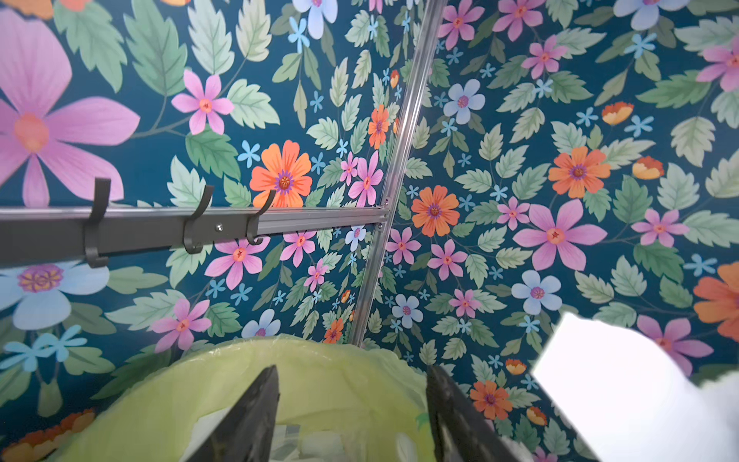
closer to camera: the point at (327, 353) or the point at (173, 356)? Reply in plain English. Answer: The point at (327, 353) is closer.
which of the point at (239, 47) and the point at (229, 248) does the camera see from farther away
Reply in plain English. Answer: Farther: the point at (229, 248)
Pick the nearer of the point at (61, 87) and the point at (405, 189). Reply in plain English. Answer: That's the point at (61, 87).
